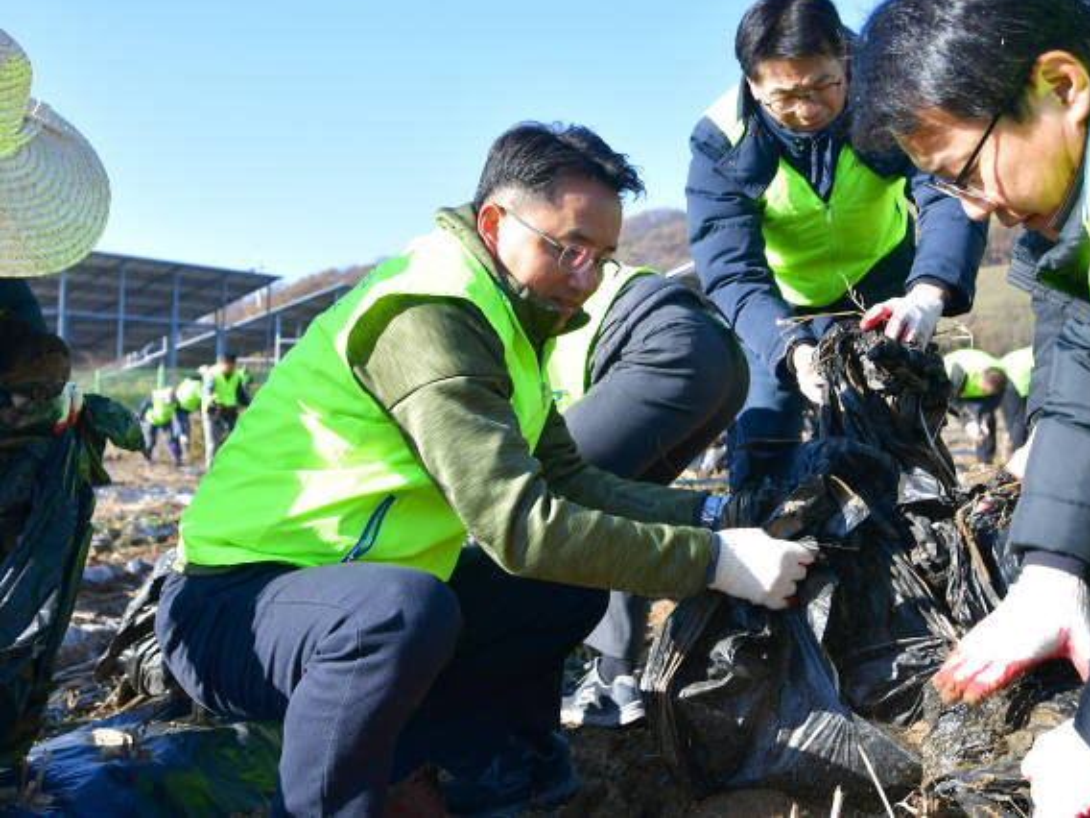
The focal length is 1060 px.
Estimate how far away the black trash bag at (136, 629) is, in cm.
238.1
